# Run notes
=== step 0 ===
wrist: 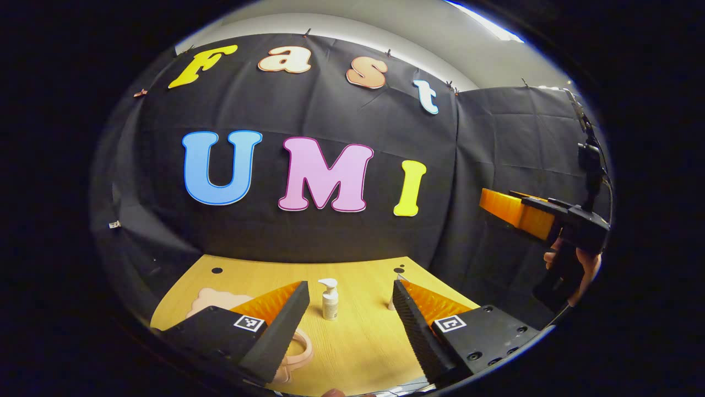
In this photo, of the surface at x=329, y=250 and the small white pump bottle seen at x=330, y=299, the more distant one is the surface at x=329, y=250.
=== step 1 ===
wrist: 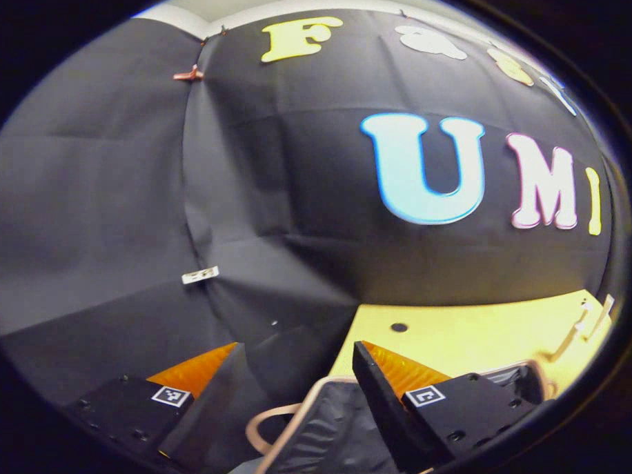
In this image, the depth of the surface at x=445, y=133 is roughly 16.4 inches.
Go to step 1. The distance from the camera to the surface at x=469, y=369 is 13.0 inches.
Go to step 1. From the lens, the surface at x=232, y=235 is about 22.5 inches away.
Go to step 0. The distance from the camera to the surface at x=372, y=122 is 28.1 inches.
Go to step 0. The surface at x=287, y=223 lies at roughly 27.2 inches from the camera.
